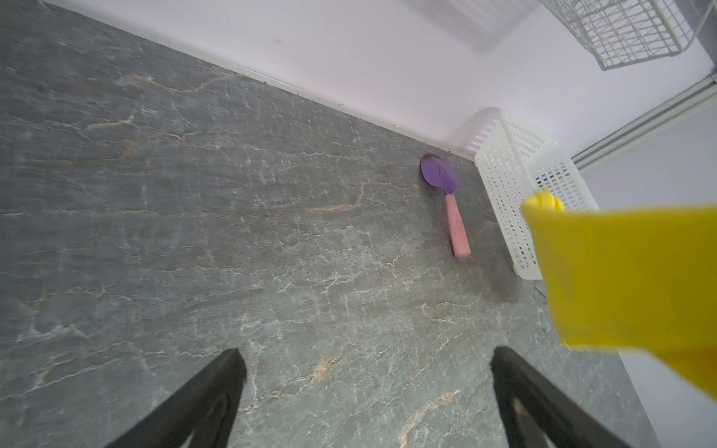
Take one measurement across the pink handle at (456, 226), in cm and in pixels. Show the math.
Physical size ≈ 10.1 cm
Edges: (450, 194), (463, 256)
Apparent size = √((463 - 450)² + (256 - 194)²) = 63 px
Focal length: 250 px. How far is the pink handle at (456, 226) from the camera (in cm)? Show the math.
Depth = focal length · physical size / apparent size = 250 · 10.1 / 63 = 40.1 cm
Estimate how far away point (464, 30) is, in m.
0.392
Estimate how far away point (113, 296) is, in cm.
20.0
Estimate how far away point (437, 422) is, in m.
0.284
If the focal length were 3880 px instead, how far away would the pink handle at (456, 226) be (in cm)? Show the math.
Depth = focal length · physical size / apparent size = 3880 · 10.1 / 63 = 622.0 cm
